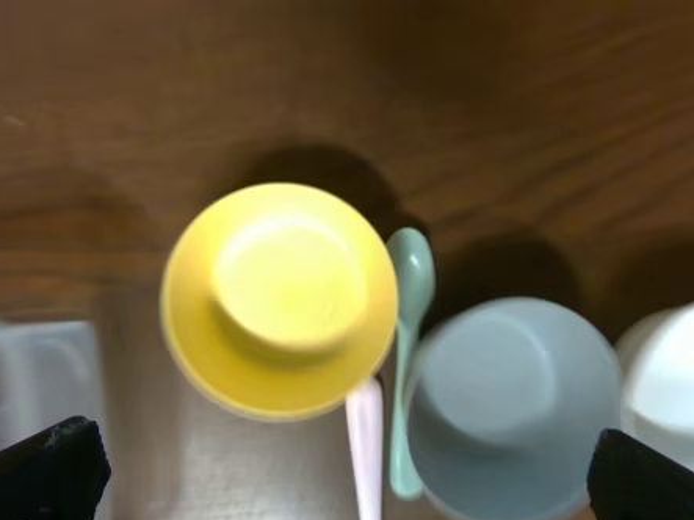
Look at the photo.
How far ahead of the fingertips, along the approach axis, is the yellow bowl at <279, 282>?
19.9 cm
Looking at the image, is the yellow bowl at <279, 282> situated on the gripper's left or right?
left
